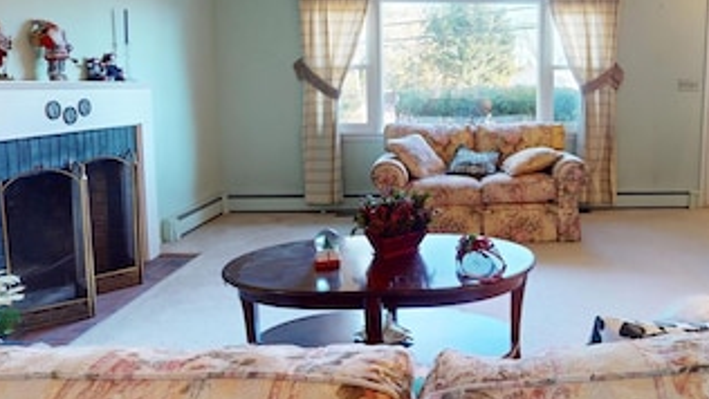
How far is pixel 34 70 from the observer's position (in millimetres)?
3278

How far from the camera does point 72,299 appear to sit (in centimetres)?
329

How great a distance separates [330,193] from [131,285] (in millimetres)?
2012

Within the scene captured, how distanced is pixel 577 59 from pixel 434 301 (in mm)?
3587

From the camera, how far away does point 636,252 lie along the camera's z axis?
368cm

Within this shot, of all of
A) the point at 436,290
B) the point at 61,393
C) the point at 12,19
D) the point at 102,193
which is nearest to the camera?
the point at 61,393

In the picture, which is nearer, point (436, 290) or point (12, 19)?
point (436, 290)

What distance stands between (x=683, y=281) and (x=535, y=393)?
3.05 m

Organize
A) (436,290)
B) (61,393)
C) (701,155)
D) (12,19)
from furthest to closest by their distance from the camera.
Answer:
(701,155)
(12,19)
(436,290)
(61,393)

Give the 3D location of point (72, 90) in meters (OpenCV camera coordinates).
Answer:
(-1.42, -0.60, 3.30)

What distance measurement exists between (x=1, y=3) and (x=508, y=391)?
3179 mm

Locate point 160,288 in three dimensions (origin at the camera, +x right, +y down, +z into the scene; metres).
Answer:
(-1.06, 0.49, 3.66)

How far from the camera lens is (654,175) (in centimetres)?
489

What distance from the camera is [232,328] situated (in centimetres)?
303

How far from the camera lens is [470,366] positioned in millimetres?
727

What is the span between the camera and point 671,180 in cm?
487

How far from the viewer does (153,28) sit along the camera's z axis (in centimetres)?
434

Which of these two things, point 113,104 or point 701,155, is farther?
point 701,155

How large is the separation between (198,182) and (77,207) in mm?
1856

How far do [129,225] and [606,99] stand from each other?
12.7ft

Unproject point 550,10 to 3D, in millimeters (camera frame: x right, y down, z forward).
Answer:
(1807, -1734, 4732)

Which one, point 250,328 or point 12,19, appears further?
point 12,19

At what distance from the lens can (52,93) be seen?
316 centimetres
